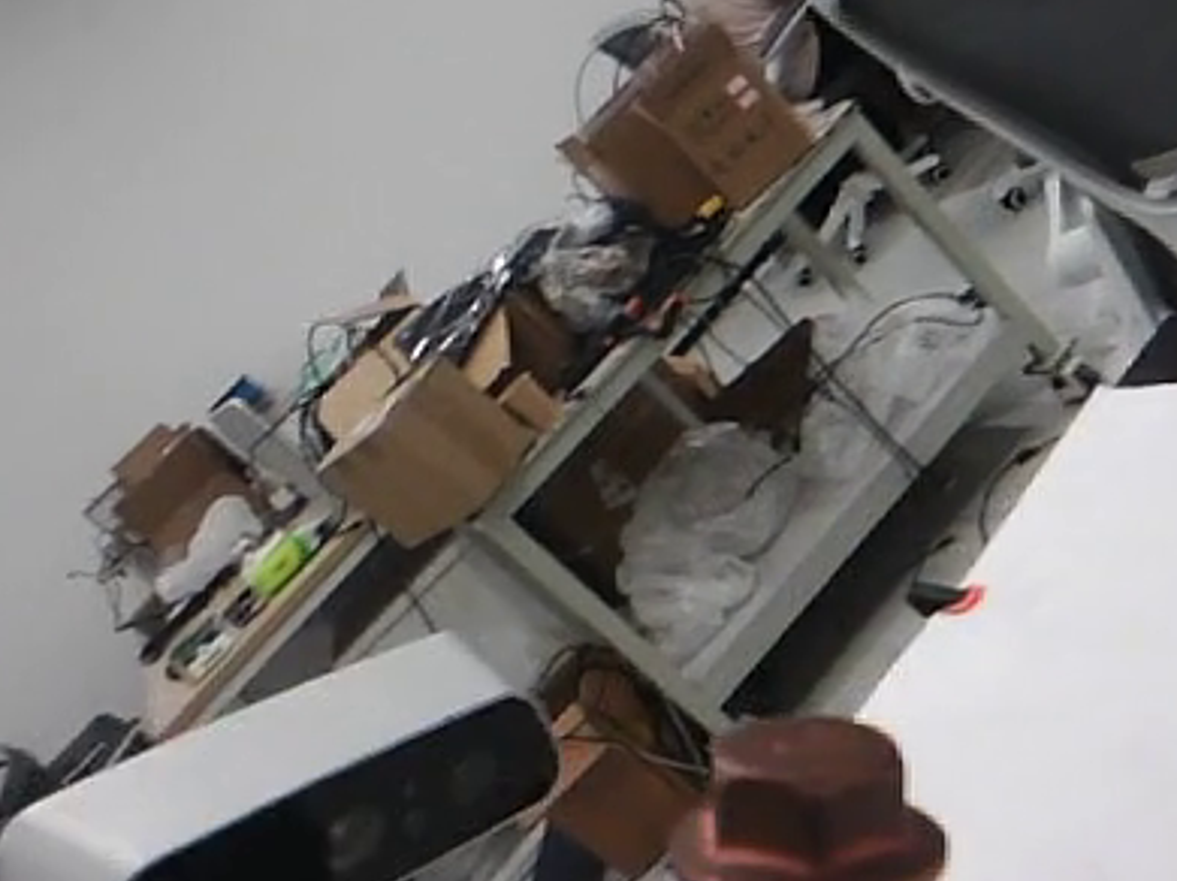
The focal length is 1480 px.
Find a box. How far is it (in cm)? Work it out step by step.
Position in the image: (698, 131)
Edges: (632, 199), (763, 73)
Apparent size = sqrt((763 - 632)^2 + (199 - 73)^2) = 182 px
Real size: about 30.9 cm
Depth = focal length * real size / apparent size = 1480 * 30.9 / 182 = 251.3 cm
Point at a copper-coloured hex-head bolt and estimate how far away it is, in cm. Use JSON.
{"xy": [804, 825], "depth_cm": 10.1}
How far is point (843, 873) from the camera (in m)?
0.10
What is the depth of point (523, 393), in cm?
242.4
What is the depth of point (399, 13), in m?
3.82
